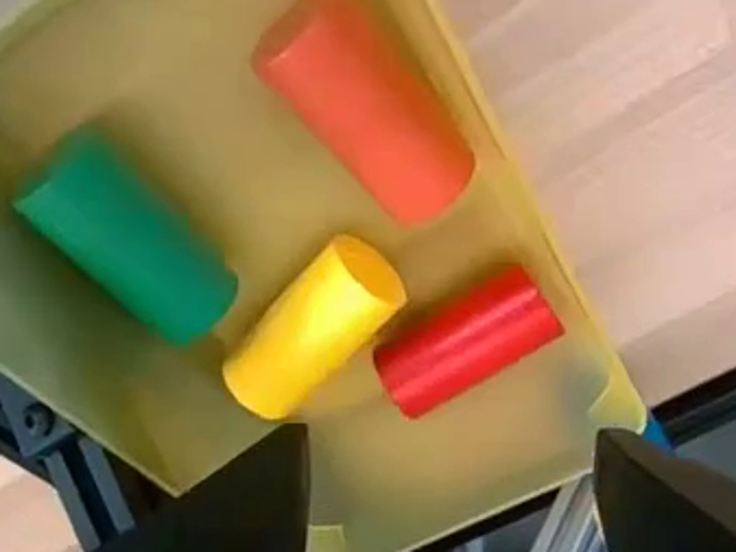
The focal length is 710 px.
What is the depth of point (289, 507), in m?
0.088
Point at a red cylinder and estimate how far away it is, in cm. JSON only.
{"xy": [468, 341], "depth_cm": 23.2}
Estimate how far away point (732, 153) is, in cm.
23.0
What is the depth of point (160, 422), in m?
0.207
